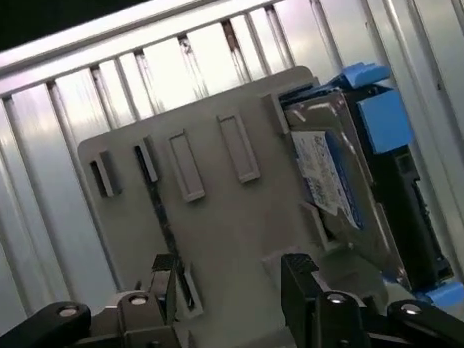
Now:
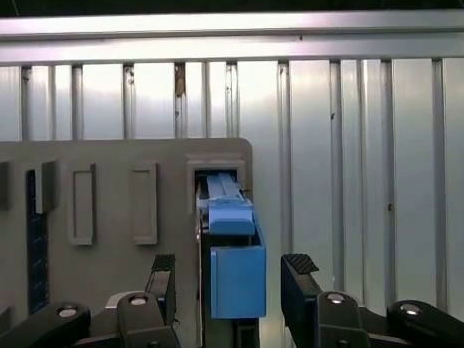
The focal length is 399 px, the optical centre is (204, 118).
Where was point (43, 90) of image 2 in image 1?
[115, 82]
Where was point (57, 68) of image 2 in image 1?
[121, 59]
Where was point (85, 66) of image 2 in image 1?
[145, 50]
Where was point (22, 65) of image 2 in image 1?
[90, 66]
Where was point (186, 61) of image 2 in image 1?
[230, 17]
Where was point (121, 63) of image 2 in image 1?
[175, 37]
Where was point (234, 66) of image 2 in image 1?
[271, 10]
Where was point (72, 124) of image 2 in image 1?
[149, 103]
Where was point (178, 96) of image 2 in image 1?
[232, 50]
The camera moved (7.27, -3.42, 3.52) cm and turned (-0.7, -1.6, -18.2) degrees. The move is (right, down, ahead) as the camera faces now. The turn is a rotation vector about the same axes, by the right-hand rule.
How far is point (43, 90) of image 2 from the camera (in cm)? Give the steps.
Same point in image 1: (115, 82)
Lens distortion: small
Corrected for the turn = (115, 82) rotated by (0.7, 1.6, 18.2) degrees = (143, 53)
Shift in x = 143 − 43 = 100 px
Pixels from centre = 143 − 204 = -61 px
Depth = (focal length × move right − pixels from centre × move ahead) / shift = (399 × 7.27 − (-61) × 3.52) / 100 = (2900.73 − (-214.72)) / 100 = 3115.45 / 100 = 31.2 cm
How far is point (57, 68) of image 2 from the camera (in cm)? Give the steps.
Same point in image 1: (121, 59)
Lens distortion: small
Corrected for the turn = (121, 59) rotated by (0.7, 1.6, 18.2) degrees = (155, 33)
Shift in x = 155 − 57 = 98 px
Pixels from centre = 155 − 204 = -49 px
Depth = (focal length × move right − pixels from centre × move ahead) / shift = (399 × 7.27 − (-49) × 3.52) / 98 = (2900.73 − (-172.48)) / 98 = 3073.21 / 98 = 31.4 cm
